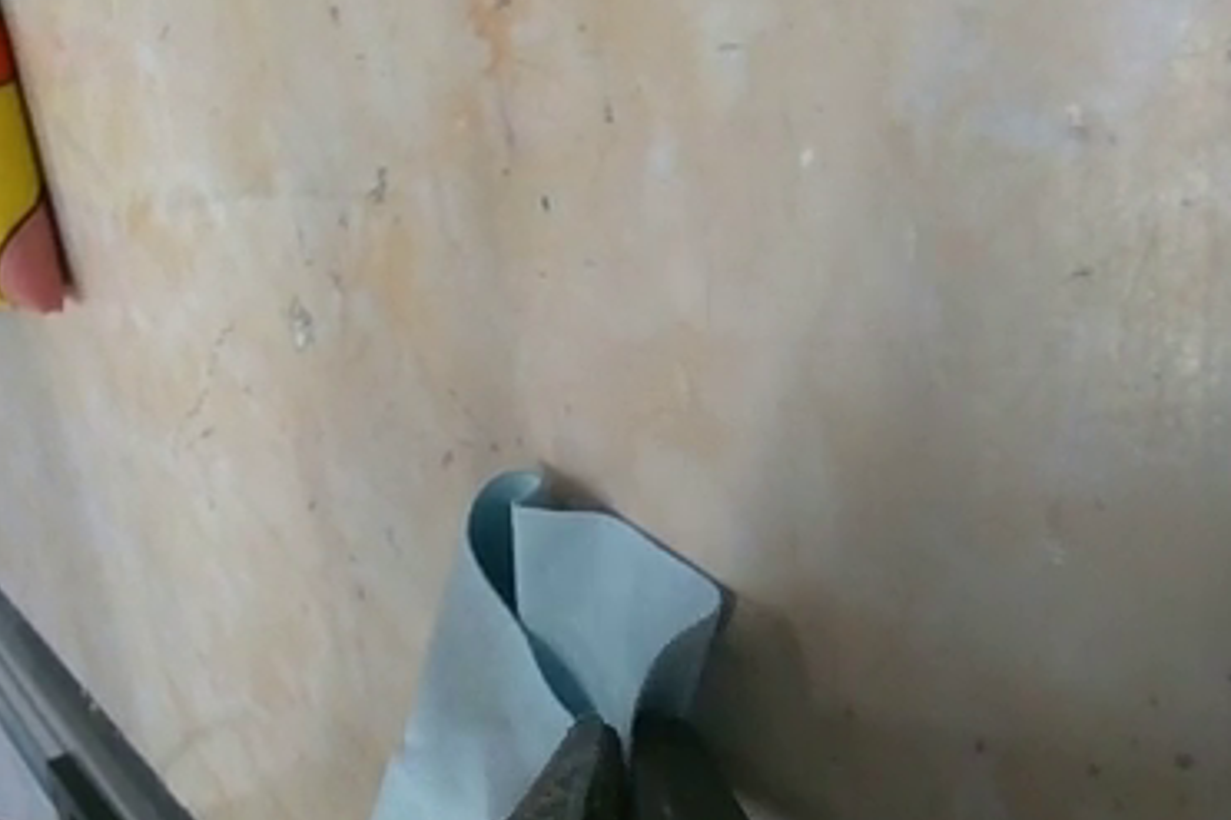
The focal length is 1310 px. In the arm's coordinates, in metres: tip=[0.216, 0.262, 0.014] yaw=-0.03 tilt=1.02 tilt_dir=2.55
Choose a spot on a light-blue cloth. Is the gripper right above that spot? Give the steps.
Light-blue cloth: at (572, 619)
Going straight down, the gripper lands at: (678, 723)
Gap right in the picture ≈ -0.016 m
Gap up in the picture ≈ 0.008 m
Picture right, in the arm's axes = (cos(yaw), sin(yaw)) = (cos(-0.03), sin(-0.03)) = (1.000, -0.030)
Picture up, in the arm's axes = (-sin(yaw), cos(yaw)) = (0.030, 1.000)
Move = gap right * picture right + gap up * picture up = -0.016 * (1.000, -0.030) + 0.008 * (0.030, 1.000) = (-0.016, 0.008) m
Target = tip + move = (0.216, 0.262) + (-0.016, 0.008) = (0.200, 0.270) m
Length of the move = sqrt((-0.016)^2 + 0.008^2) = 0.018 m
Lined up (within 0.02 m)? 0.018 < 0.02, so yes
